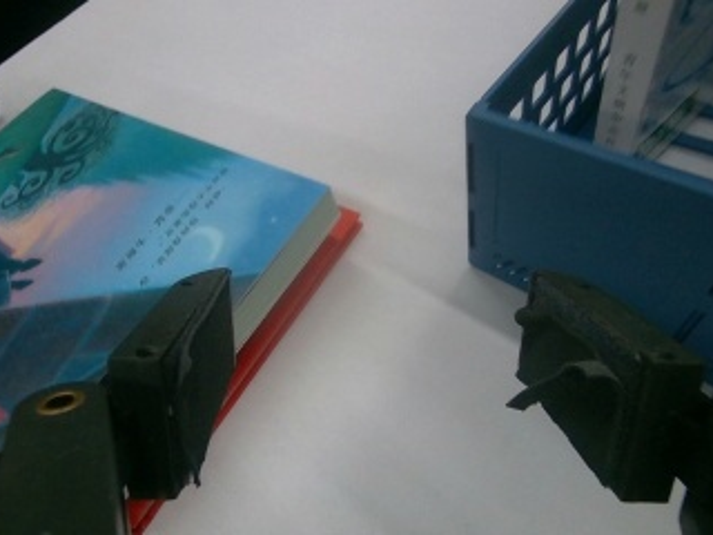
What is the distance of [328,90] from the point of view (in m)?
0.32

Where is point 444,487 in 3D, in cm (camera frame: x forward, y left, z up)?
(18.3, -3.3, -8.3)

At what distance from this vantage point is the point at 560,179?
0.15m

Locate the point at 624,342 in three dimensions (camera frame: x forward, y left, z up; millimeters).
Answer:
(72, -39, -11)

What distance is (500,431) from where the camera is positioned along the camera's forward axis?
189mm

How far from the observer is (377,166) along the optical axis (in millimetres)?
276

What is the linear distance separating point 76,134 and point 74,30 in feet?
0.87

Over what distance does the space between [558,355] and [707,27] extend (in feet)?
0.56

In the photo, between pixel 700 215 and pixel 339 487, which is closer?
pixel 700 215

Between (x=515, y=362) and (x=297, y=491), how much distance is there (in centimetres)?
10.3

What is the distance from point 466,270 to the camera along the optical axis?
0.748 feet

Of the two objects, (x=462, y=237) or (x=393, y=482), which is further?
(x=462, y=237)

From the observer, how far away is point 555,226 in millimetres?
171

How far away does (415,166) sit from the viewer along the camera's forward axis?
27.0 centimetres

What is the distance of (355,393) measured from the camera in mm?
209

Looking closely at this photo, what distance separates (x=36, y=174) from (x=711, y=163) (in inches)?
13.73

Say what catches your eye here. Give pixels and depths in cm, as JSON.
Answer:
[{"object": "thin red book", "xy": [301, 297], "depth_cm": 23.3}]
